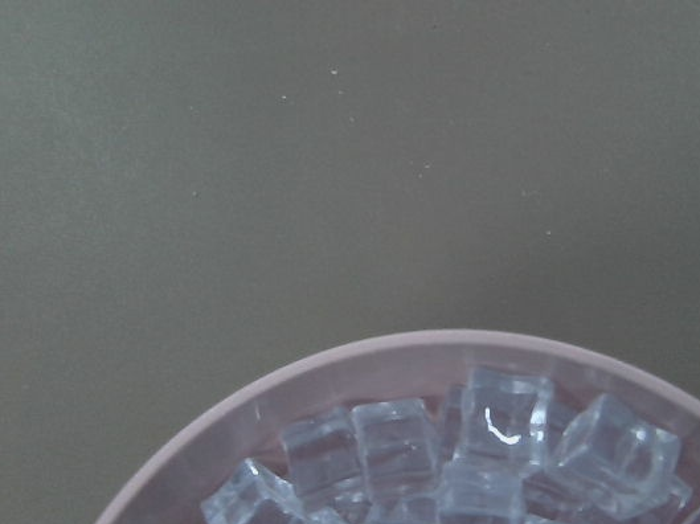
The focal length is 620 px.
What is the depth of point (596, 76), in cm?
26.3
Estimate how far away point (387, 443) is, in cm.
17.9
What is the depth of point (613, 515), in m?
0.17
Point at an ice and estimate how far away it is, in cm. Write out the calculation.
Pixel: (613, 455)
Opposite edges: (567, 428), (668, 492)
Size in pixels = sqrt((668 - 567)^2 + (492 - 428)^2) = 120 px
True size: about 3.2 cm
Depth = focal length * true size / size in pixels = 620 * 3.2 / 120 = 16.5 cm
